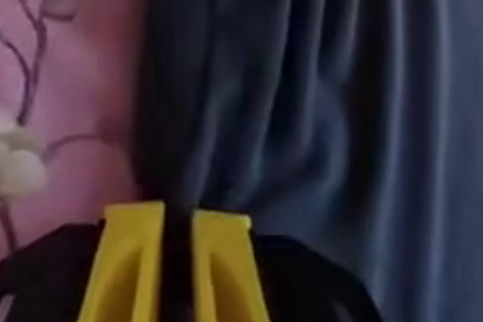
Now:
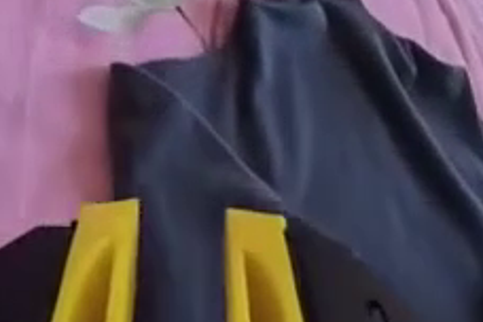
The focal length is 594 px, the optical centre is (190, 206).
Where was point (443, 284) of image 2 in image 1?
out of view
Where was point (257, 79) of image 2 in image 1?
out of view
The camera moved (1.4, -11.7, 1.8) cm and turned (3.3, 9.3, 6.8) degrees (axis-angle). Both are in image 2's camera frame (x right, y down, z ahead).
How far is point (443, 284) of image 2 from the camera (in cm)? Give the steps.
In image 1: out of view, so can't triangulate
Depth by eye ≈ 32.2 cm
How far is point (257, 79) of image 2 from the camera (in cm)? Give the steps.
In image 1: out of view, so can't triangulate
Depth by eye ≈ 28.4 cm
